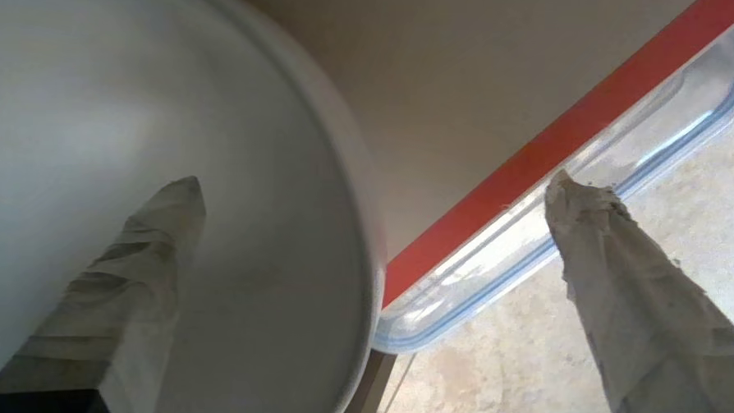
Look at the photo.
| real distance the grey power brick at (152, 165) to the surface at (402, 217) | Grey power brick not visible. |
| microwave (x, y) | Not in view. |
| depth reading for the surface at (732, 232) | 0.590 m. |
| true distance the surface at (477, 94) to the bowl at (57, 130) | 0.111 m. |
